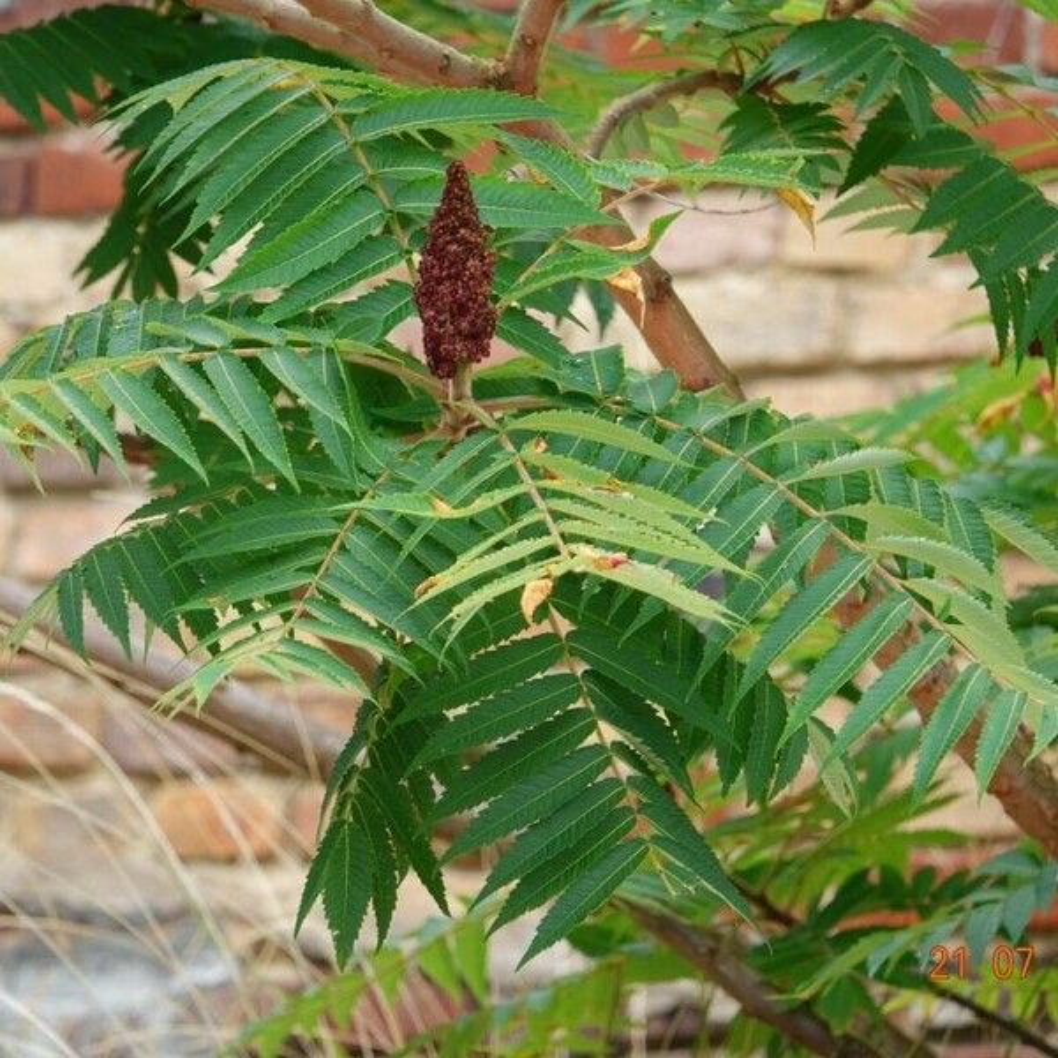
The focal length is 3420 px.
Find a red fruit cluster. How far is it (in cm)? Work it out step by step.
Pixel: (455, 281)
Opposite edges: (450, 378), (457, 163)
Size in pixels = √((457 - 450)² + (378 - 163)²) = 215 px
Physical size ≈ 11.2 cm
Depth = focal length · physical size / size in pixels = 3420 · 11.2 / 215 = 178.2 cm
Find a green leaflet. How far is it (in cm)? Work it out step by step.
Pixel: (447, 111)
Opposite edges: (353, 122), (551, 108)
Size in pixels = √((551 - 353)² + (122 - 108)²) = 198 px
Physical size ≈ 10.6 cm
Depth = focal length · physical size / size in pixels = 3420 · 10.6 / 198 = 183.1 cm
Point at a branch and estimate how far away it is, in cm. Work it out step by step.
Pixel: (656, 99)
Opposite edges: (588, 138), (737, 74)
Size in pixels = √((737 - 588)² + (138 - 74)²) = 162 px
Physical size ≈ 10.3 cm
Depth = focal length · physical size / size in pixels = 3420 · 10.3 / 162 = 217.4 cm
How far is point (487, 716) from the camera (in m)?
1.798
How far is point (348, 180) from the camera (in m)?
1.869
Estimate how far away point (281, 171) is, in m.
1.881
